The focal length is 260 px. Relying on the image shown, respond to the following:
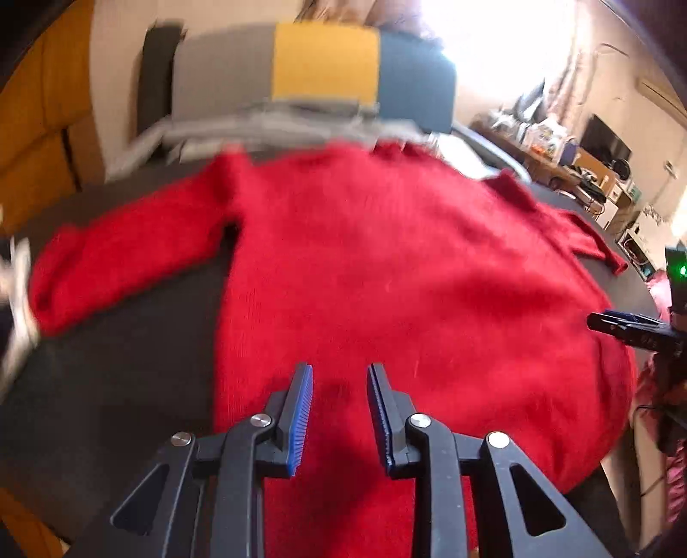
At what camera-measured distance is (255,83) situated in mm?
652

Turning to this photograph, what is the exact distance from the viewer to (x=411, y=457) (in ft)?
0.22

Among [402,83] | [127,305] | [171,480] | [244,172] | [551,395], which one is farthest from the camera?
[402,83]

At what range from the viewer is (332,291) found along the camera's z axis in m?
0.18

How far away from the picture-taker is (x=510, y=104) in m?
1.05

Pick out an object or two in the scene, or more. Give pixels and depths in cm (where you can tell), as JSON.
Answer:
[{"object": "fuzzy red sweater", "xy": [387, 266], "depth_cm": 20.2}, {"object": "folded grey cloth", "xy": [266, 129], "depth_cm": 61.8}, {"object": "chair", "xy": [309, 65]}]

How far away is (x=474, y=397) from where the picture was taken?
0.14 meters

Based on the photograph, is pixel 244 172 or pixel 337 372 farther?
pixel 244 172

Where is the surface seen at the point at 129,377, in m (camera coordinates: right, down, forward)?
(-0.153, 0.058, 0.144)

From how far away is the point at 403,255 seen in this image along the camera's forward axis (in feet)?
0.70

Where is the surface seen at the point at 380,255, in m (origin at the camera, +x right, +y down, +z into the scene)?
(0.035, -0.035, 0.210)

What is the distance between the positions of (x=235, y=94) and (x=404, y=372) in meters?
0.99

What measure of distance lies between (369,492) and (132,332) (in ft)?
0.67

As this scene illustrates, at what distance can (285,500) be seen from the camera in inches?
3.95

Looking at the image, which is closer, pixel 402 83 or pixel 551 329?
pixel 551 329

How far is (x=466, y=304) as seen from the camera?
18.5 cm

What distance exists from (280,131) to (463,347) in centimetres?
72.4

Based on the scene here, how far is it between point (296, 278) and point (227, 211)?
10.3 cm
